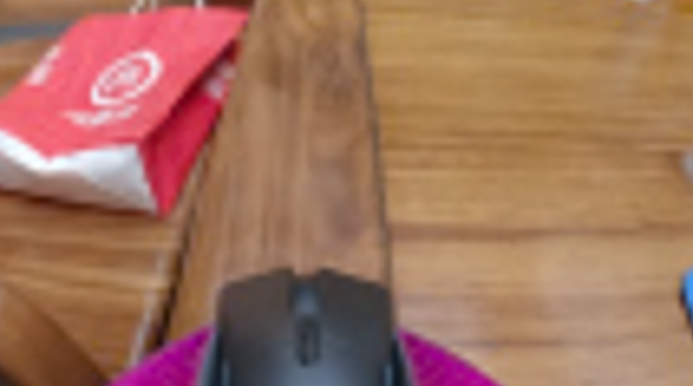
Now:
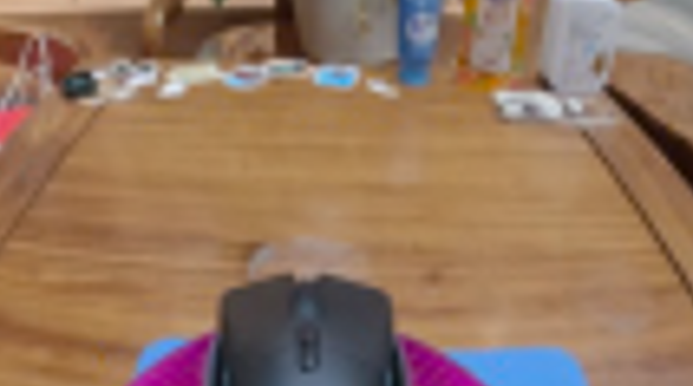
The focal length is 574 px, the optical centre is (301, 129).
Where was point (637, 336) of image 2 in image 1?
out of view
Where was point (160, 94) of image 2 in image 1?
out of view
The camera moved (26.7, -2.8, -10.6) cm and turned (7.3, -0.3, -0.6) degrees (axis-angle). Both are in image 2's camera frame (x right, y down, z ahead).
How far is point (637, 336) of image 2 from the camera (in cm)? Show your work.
In image 1: out of view, so can't triangulate
Depth by eye: about 31.2 cm
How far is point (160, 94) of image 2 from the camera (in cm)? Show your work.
In image 1: out of view, so can't triangulate
Depth by eye: about 62.3 cm
